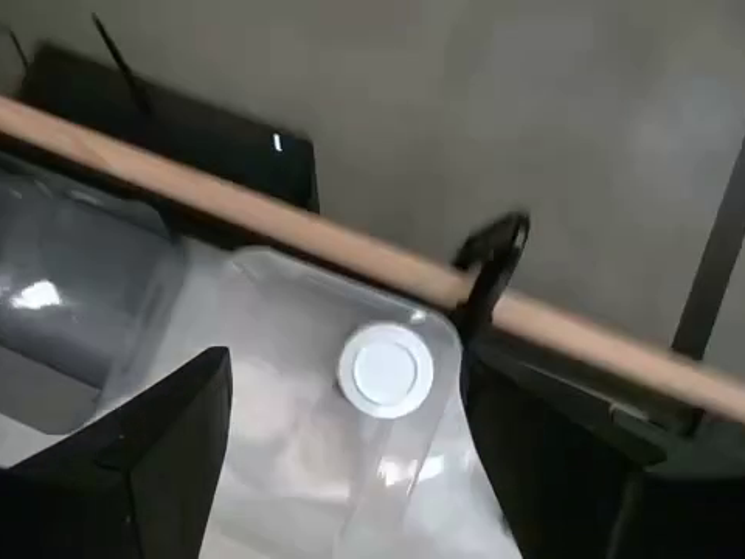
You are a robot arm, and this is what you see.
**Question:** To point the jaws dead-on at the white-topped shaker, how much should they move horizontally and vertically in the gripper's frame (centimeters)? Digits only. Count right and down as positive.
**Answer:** [2.7, 6.7]

